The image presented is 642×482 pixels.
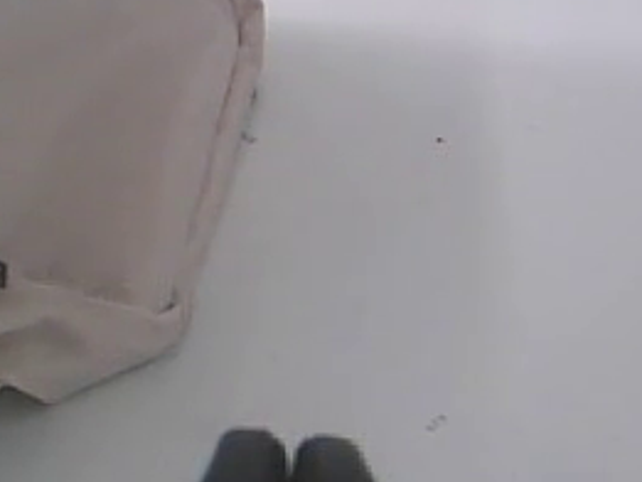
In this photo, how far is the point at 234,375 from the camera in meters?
0.395

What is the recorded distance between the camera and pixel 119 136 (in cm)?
42.8

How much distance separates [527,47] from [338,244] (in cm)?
17.0

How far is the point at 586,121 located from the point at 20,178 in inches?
9.58

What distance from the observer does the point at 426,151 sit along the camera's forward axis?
19.55 inches

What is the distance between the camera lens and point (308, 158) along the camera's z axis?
49.8 cm

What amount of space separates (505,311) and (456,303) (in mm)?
17

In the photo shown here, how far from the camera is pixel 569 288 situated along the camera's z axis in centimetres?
42.1

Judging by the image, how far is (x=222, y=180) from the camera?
479mm

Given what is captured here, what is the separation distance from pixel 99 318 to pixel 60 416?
0.111 feet

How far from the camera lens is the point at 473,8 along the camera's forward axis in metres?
0.597

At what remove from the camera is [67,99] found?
0.394 m

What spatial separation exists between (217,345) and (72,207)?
6.7cm

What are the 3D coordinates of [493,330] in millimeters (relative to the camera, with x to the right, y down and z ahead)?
(57, 30, 405)

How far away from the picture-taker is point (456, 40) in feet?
1.879

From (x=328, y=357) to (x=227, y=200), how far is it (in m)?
0.103

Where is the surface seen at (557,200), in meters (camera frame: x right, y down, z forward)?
(0.090, -0.016, 0.464)

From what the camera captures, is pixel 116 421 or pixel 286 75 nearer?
pixel 116 421

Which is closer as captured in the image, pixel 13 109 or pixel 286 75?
pixel 13 109

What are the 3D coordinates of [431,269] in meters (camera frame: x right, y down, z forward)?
(0.039, 0.010, 0.434)
